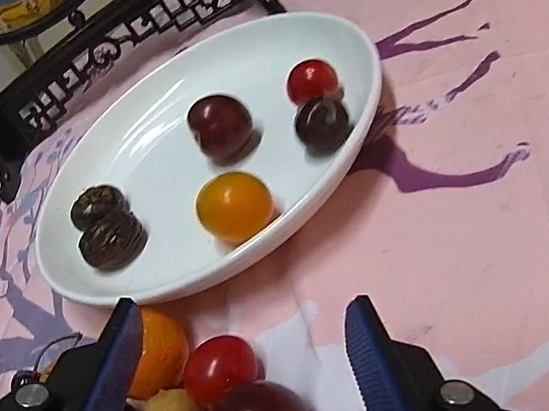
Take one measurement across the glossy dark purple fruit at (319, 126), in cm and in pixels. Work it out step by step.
Physical span ≈ 2.9 cm
Edge pixels: (301, 140), (345, 107)
Span in pixels = √((345 - 301)² + (140 - 107)²) = 55 px
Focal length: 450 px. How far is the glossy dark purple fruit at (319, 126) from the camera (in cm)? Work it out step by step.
Distance = focal length · physical span / span in pixels = 450 · 2.9 / 55 = 23.7 cm
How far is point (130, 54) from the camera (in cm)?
56.9
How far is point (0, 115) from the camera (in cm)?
49.9
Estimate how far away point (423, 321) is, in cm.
16.0
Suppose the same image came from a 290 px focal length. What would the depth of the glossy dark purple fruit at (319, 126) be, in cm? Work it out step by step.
Distance = focal length · physical span / span in pixels = 290 · 2.9 / 55 = 15.3 cm
